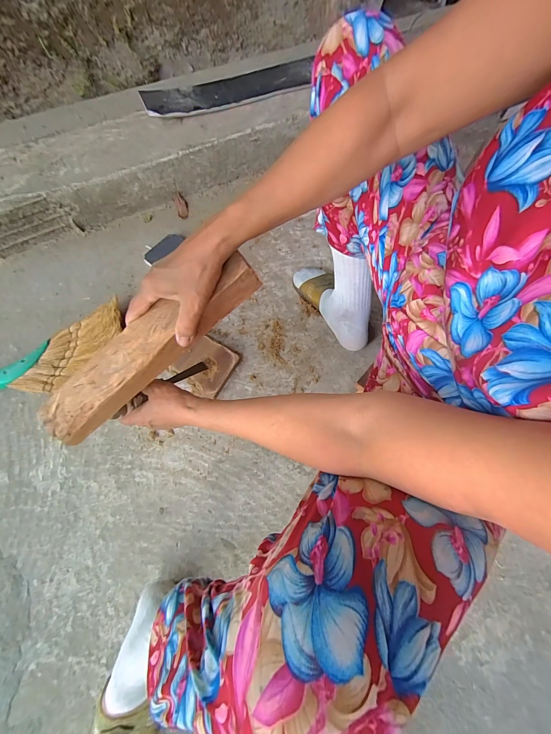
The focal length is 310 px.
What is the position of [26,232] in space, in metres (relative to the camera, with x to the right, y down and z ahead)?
(-0.528, -0.284, 0.652)

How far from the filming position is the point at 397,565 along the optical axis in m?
0.179

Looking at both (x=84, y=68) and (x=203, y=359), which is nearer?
(x=203, y=359)

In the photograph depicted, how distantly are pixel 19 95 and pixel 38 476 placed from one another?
3.210ft

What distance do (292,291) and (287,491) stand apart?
1.364ft

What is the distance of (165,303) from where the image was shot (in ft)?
1.167

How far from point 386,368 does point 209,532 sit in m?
0.399

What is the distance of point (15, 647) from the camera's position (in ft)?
1.495

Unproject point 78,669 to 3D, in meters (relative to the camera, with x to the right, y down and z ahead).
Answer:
(-0.289, 0.444, 0.451)

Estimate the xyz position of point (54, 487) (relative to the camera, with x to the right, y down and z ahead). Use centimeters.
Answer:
(-38.3, 20.9, 53.3)

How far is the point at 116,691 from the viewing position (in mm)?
383

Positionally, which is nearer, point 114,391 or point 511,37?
point 511,37

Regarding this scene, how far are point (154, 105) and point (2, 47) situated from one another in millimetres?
441

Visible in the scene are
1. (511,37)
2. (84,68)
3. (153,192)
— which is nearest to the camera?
(511,37)

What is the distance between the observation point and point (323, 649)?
0.479 feet

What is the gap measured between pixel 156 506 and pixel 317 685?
46.4cm

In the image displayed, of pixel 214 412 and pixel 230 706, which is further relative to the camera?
pixel 214 412

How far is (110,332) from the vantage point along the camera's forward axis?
1.945 ft

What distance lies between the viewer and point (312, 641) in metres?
0.149

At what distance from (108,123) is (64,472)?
0.713 metres

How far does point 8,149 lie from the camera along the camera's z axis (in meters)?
0.617

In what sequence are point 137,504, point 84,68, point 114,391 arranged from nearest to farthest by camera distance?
point 114,391 → point 137,504 → point 84,68

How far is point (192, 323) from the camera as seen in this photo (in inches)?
13.09
